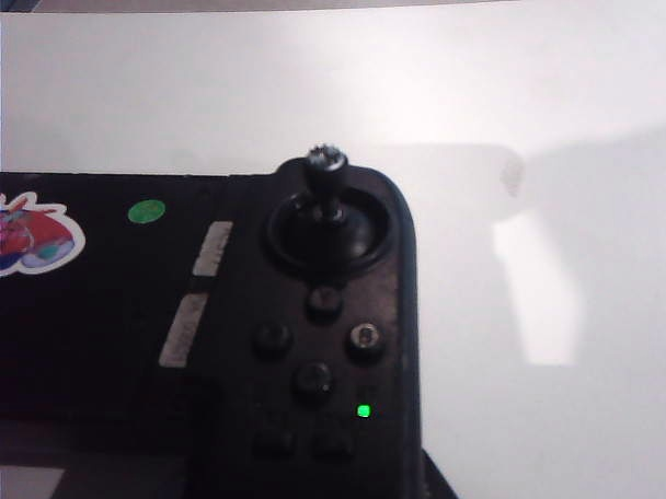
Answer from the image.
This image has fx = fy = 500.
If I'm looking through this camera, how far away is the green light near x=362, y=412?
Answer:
3.4 inches
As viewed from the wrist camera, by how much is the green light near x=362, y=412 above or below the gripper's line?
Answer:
up by 0.5 inches
